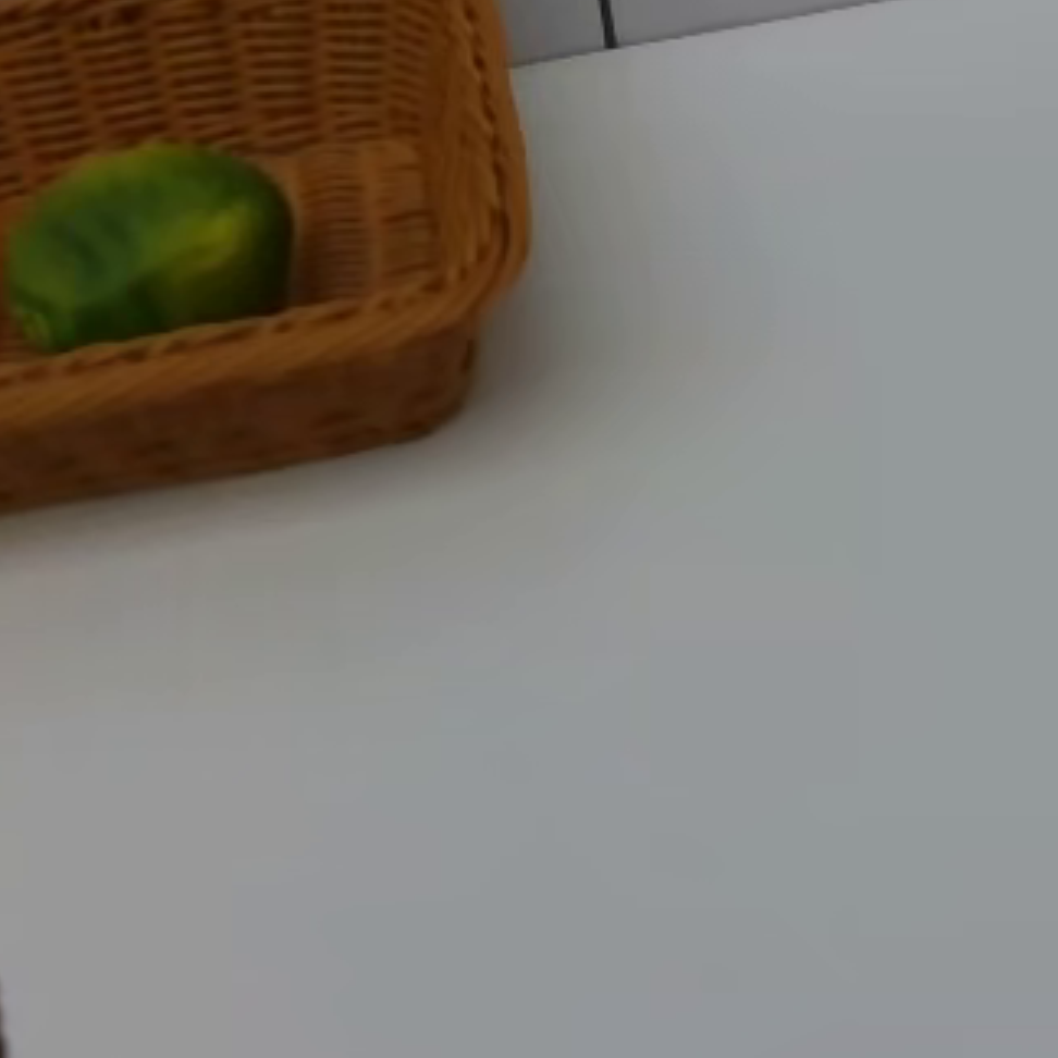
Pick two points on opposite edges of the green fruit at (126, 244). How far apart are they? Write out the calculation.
True span ~ 7.7 cm
Edge pixels: (9, 266), (289, 215)
Span in the image = sqrt((289 - 9)**2 + (266 - 215)**2) = 285 px
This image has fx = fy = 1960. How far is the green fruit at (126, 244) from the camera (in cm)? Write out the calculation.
Depth = focal length * true span / span in the image = 1960 * 7.7 / 285 = 53.0 cm
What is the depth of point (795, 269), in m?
0.59
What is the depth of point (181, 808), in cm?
47.6
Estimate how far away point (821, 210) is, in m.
0.61
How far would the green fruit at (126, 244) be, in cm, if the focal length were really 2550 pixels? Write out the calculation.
Depth = focal length * true span / span in the image = 2550 * 7.7 / 285 = 68.9 cm
